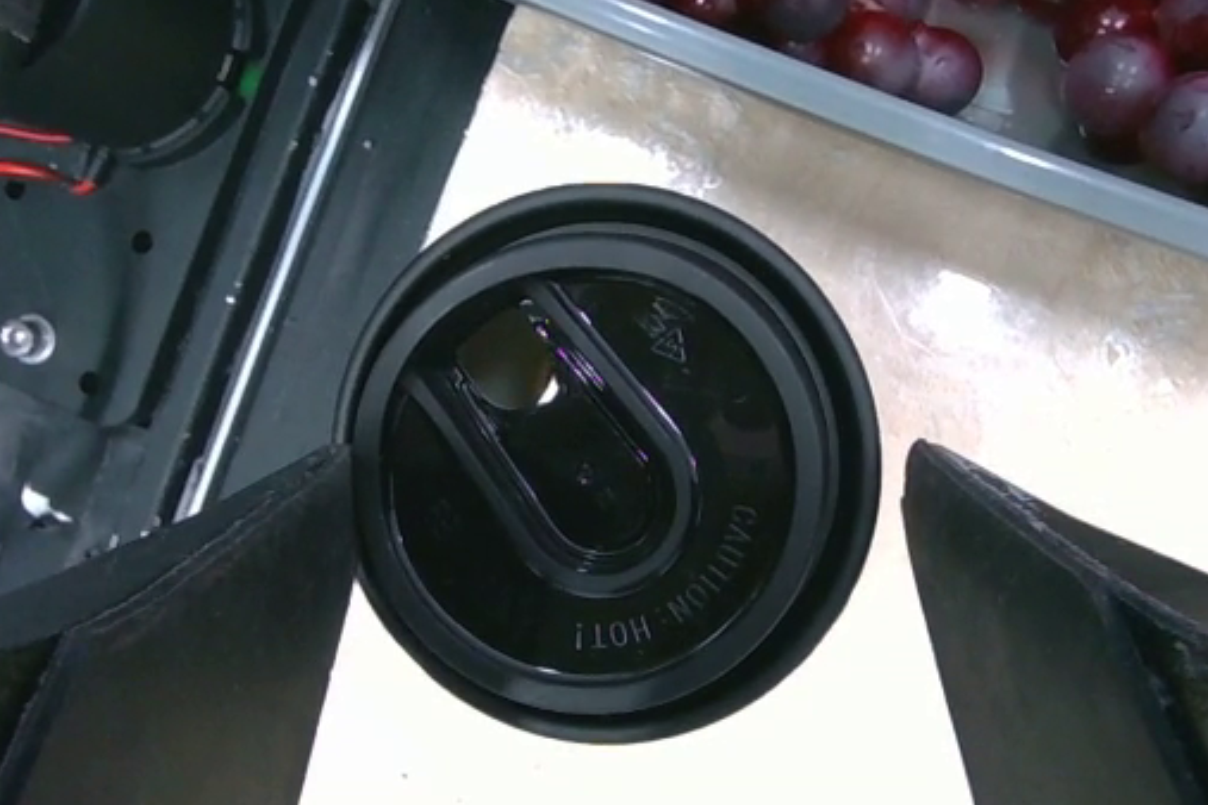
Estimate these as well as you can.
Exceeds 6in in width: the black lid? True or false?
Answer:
False
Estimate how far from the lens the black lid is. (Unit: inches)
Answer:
~5.6in
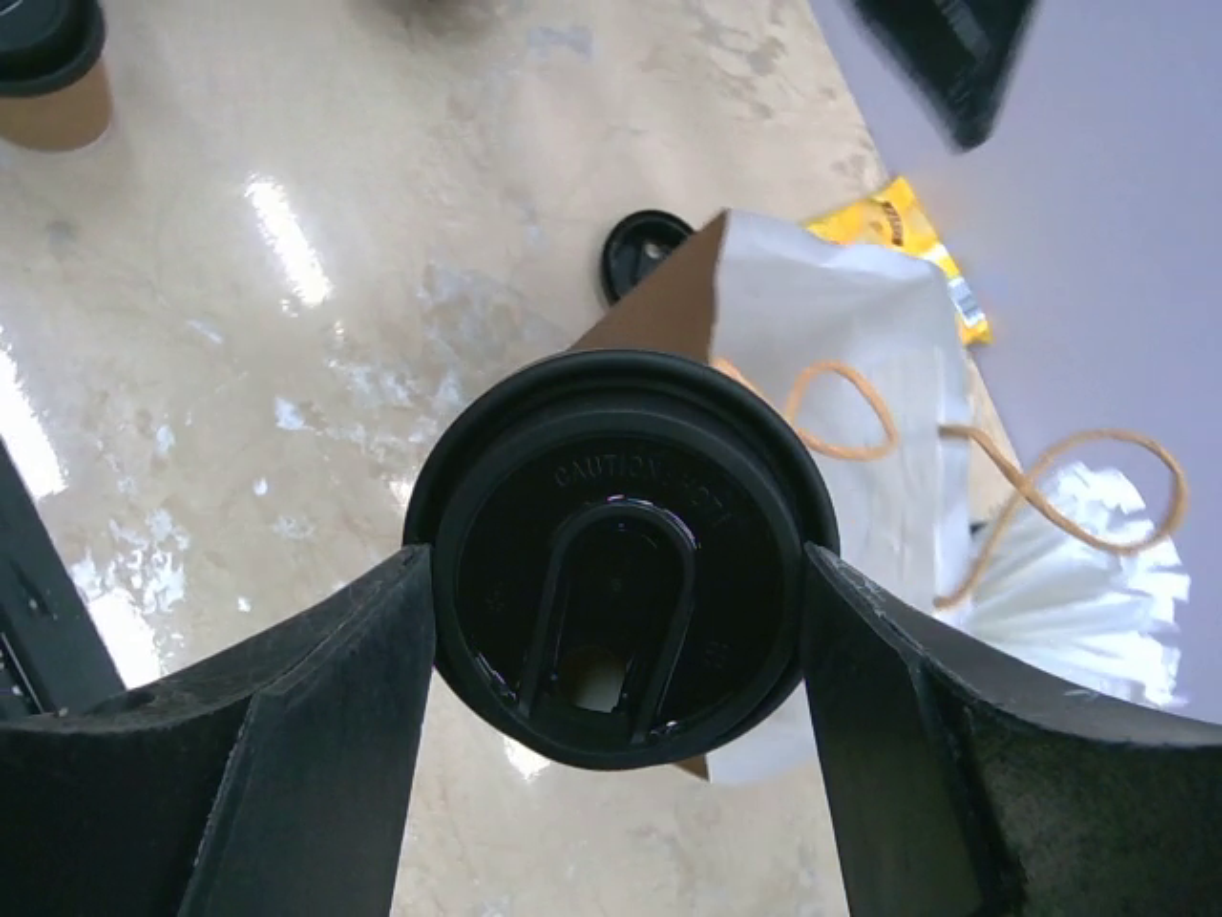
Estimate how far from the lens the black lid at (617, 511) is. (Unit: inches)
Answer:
~5.4in
